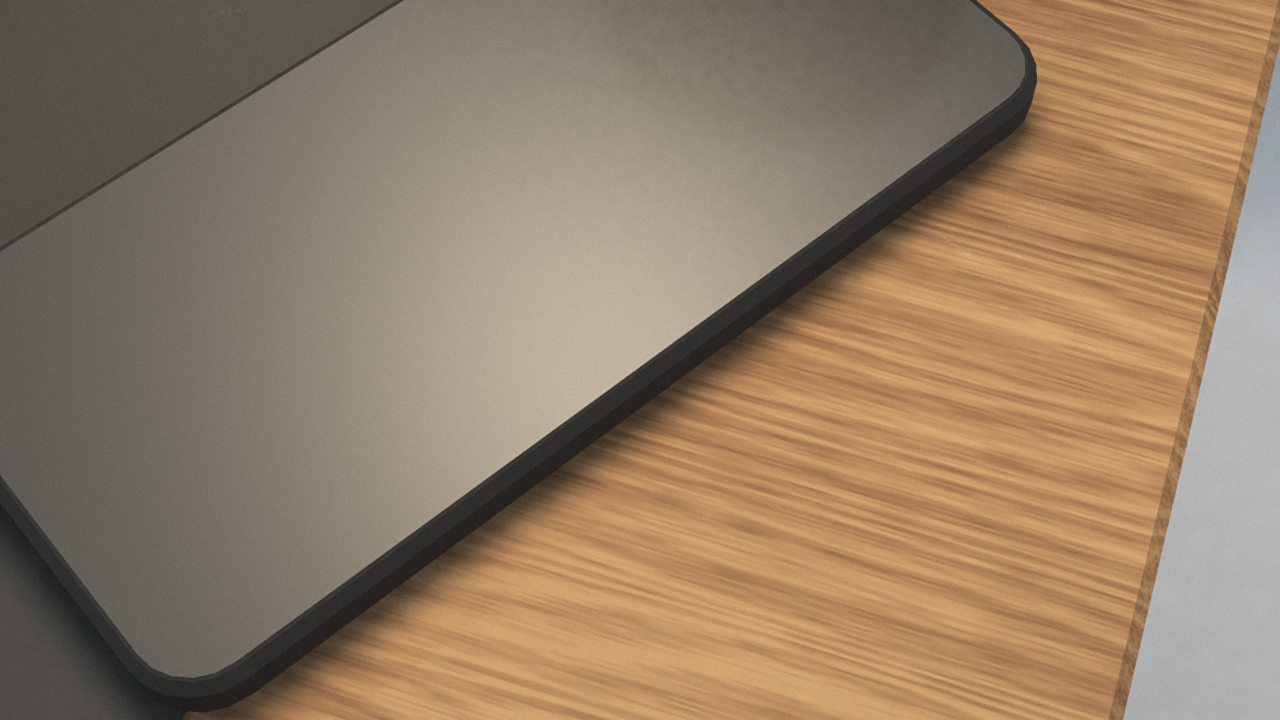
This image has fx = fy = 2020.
Query: What's the range from the camera to pixel (982, 140), in centimeters? Just the number.
Result: 29.4
Query: What's the as-the-crow-flies distance from pixel (285, 122) to pixel (28, 394), in centimeters? Just the number.
Result: 5.5
Query: Can you tell how far pixel (283, 293) is from the camera, in centimeters? Just the number.
Result: 27.9
Query: From this vantage point, how far off is pixel (285, 122), in centimeters? Just the number.
Result: 29.4
Query: Range to pixel (28, 394), in centimeters? Just the number.
Result: 27.1
Query: Depth to pixel (426, 376), please. Report lengths in centimeters. Just the number.
Result: 27.2
